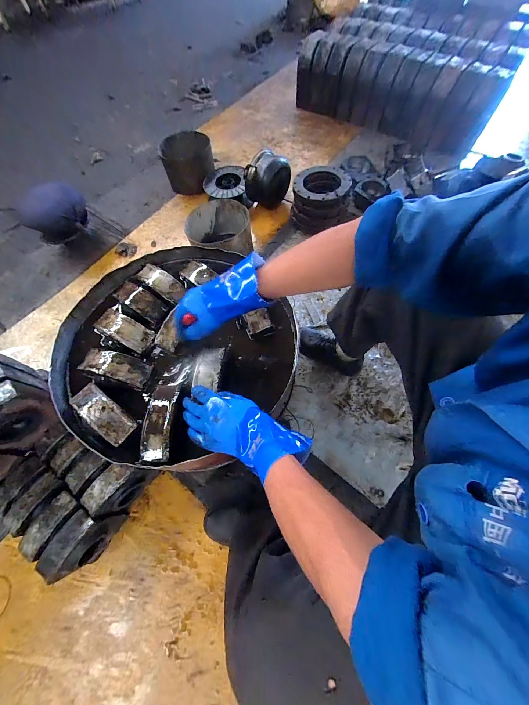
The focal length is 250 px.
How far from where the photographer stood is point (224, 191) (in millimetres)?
1361

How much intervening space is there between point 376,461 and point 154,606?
773mm

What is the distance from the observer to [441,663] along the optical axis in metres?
0.150

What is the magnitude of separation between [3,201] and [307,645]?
2495 mm

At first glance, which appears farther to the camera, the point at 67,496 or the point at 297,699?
the point at 67,496

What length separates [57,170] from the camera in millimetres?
1729

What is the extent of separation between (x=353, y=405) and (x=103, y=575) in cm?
94.1

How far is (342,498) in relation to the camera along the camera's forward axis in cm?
76.2

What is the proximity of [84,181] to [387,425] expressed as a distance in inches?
96.66

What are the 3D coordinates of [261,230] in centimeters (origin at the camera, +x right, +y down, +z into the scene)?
(-1.5, -64.8, 134.2)

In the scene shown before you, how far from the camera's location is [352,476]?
0.801 m

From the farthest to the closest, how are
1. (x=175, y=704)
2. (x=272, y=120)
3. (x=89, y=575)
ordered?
(x=272, y=120) → (x=89, y=575) → (x=175, y=704)

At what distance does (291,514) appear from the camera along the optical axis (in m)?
0.285

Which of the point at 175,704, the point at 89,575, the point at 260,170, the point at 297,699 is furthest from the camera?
the point at 260,170

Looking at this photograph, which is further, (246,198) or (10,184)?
(10,184)

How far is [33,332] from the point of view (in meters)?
1.118

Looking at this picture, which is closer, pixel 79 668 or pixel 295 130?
pixel 79 668

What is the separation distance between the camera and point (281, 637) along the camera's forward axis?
11.52 inches

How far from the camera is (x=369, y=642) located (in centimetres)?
17.5

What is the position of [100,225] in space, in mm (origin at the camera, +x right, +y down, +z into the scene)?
(-908, -701, 1402)

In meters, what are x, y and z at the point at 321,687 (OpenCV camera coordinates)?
(0.060, 0.349, 0.264)

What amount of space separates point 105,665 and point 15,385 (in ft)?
2.574

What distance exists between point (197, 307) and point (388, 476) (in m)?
0.775
